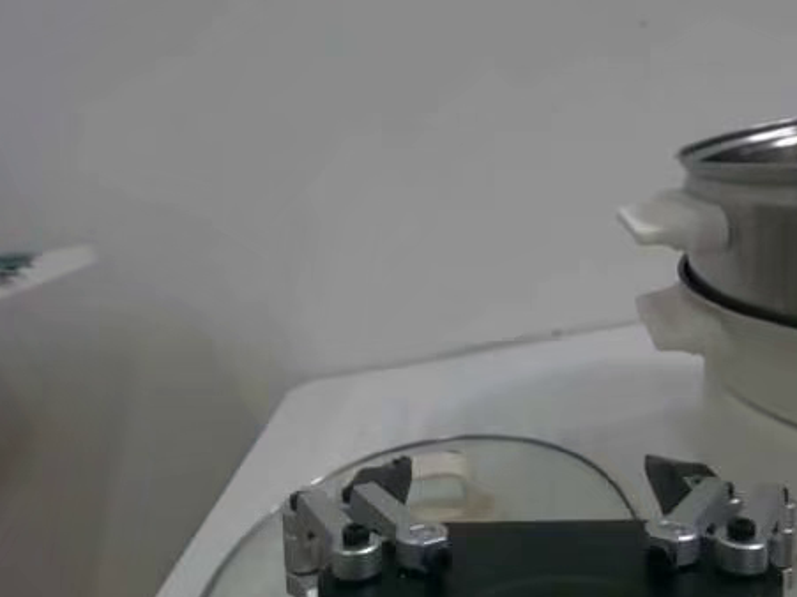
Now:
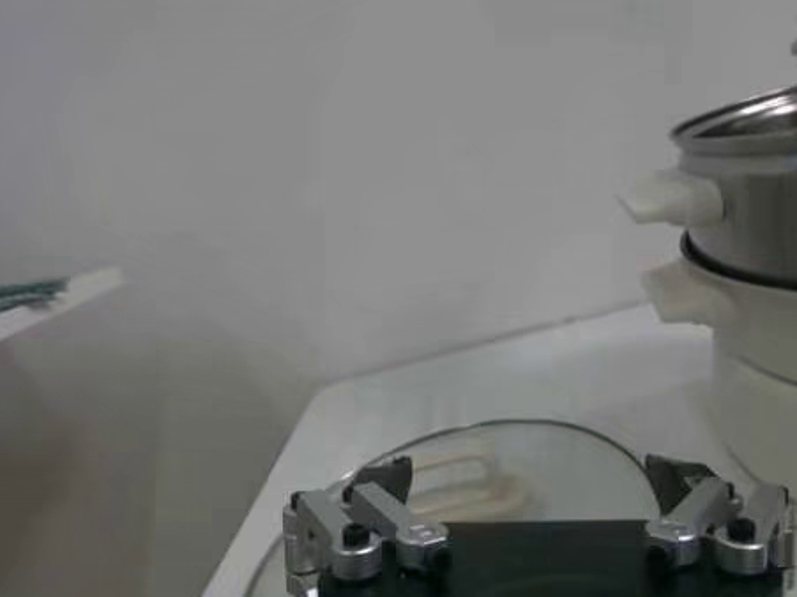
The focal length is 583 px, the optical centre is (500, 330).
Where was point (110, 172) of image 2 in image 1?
[92, 148]
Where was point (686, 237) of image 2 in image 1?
[685, 262]
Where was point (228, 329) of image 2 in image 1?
[204, 320]
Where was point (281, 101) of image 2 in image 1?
[278, 90]
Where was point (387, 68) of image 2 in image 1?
[390, 65]
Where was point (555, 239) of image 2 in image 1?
[548, 253]
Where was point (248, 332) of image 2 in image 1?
[224, 325]
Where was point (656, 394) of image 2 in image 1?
[640, 420]
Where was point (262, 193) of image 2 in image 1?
[250, 182]
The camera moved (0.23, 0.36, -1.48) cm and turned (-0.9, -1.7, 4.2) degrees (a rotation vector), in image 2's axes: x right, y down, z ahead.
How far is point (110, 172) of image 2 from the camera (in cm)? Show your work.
In image 1: (92, 148)
Lens distortion: small
Corrected for the turn = (92, 148) rotated by (0.9, 1.7, -4.2) degrees = (103, 171)
Parallax in x = 103 - 110 = -7 px, too small to triangulate
Depth ≈ 61.5 cm
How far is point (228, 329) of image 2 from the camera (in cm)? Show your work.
In image 1: (204, 320)
Lens distortion: small
Corrected for the turn = (204, 320) rotated by (0.9, 1.7, -4.2) degrees = (225, 332)
Parallax in x = 225 - 228 = -3 px, too small to triangulate
Depth ≈ 68.2 cm
